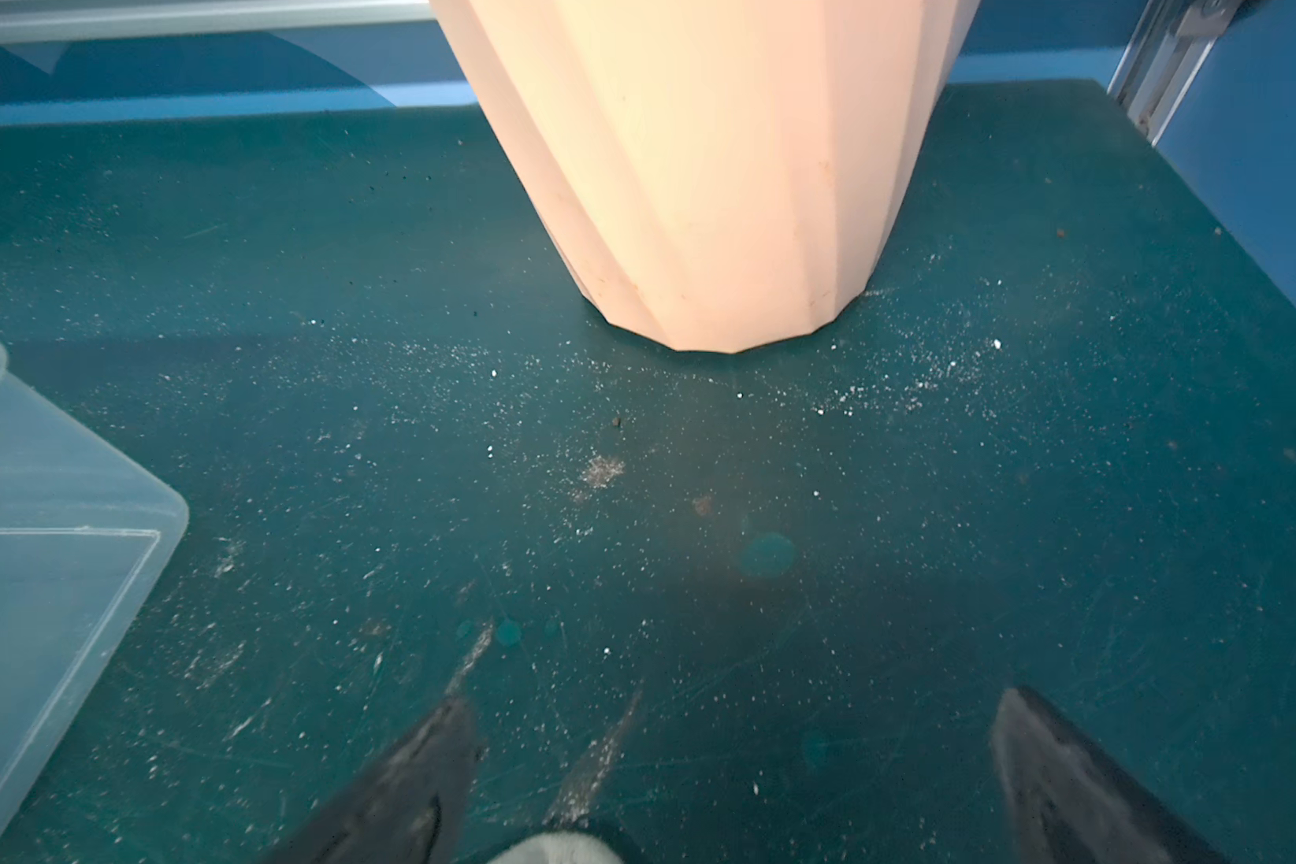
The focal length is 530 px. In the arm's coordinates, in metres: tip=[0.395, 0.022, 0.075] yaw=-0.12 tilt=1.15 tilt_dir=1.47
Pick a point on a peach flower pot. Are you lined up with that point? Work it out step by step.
Peach flower pot: at (715, 162)
Going straight down, the gripper lands at: (730, 788)
Gap right in the picture: about -0.002 m
Gap up in the picture: about 0.132 m
Picture right, in the arm's axes = (cos(yaw), sin(yaw)) = (cos(-0.12), sin(-0.12)) = (0.993, -0.120)
Picture up, in the arm's axes = (-sin(yaw), cos(yaw)) = (0.120, 0.993)
Move = gap right * picture right + gap up * picture up = -0.002 * (0.993, -0.120) + 0.132 * (0.120, 0.993) = (0.014, 0.131) m
New position = tip + move = (0.395, 0.022) + (0.014, 0.131) = (0.409, 0.153) m
Distance to move = sqrt(0.014^2 + 0.131^2) = 0.132 m
Lined up (within 0.02 m)? 0.132 >= 0.02, so no
